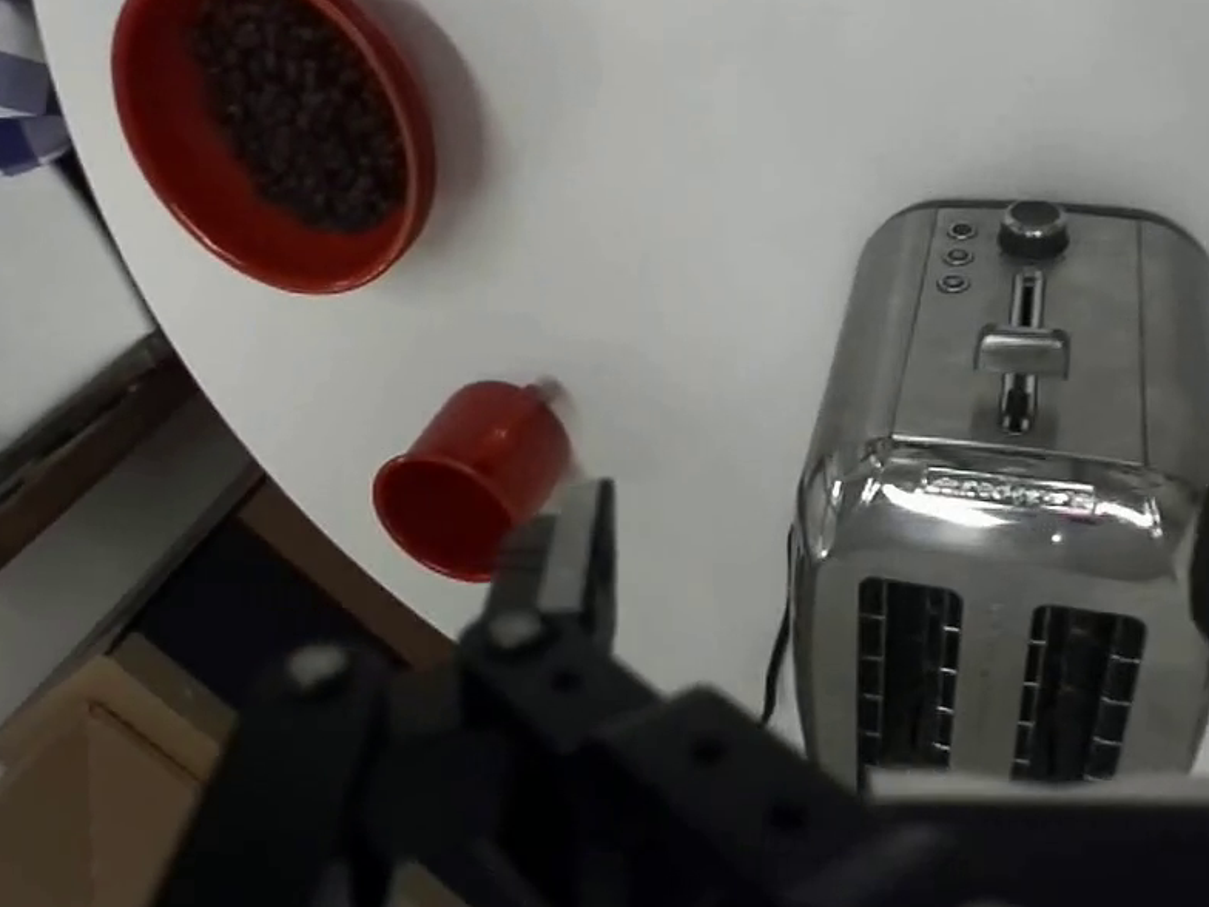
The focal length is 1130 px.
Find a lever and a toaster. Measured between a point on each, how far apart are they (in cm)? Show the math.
Lever: pixel (1023, 352), depth: about 40.9 cm
Toaster: pixel (1003, 569), depth: about 38.2 cm
Difference in the image plane: about 7.6 cm
Depth difference = 40.9 - 38.2 = 2.7 cm
Distance = sqrt(difference in the image plane^2 + depth difference^2) = sqrt(7.6^2 + 2.7^2) = 8.1 cm
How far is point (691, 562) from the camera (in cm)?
71.7
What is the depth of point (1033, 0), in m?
0.456
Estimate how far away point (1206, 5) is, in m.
0.437
